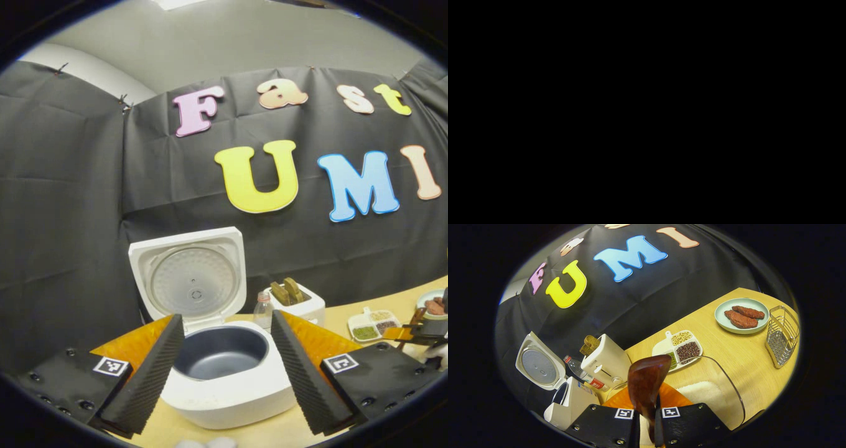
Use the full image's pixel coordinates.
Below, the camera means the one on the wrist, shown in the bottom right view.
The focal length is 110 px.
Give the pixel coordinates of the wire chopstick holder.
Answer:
(781, 337)

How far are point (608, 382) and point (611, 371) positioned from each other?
0.060 m

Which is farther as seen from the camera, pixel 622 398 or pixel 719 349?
pixel 719 349

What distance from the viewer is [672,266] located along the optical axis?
409 mm

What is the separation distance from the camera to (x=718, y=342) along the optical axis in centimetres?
24.5

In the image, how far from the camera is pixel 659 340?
443mm

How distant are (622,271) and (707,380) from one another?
60.3 centimetres

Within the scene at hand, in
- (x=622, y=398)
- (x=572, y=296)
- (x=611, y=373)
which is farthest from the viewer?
(x=572, y=296)

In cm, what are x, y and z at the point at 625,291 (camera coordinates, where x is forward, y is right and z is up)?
(46.8, -10.8, 25.3)

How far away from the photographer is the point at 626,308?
50.7 centimetres

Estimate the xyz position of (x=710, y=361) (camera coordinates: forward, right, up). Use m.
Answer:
(0.219, 0.162, -0.073)

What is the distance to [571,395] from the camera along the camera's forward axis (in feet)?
0.584

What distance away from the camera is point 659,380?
65 millimetres

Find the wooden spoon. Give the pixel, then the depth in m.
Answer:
(646, 380), 0.064 m

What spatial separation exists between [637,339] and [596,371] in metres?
0.355

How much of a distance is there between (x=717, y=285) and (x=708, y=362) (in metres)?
0.537

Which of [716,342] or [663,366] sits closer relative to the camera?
[663,366]

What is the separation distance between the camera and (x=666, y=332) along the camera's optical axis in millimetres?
414

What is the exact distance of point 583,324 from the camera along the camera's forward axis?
522mm
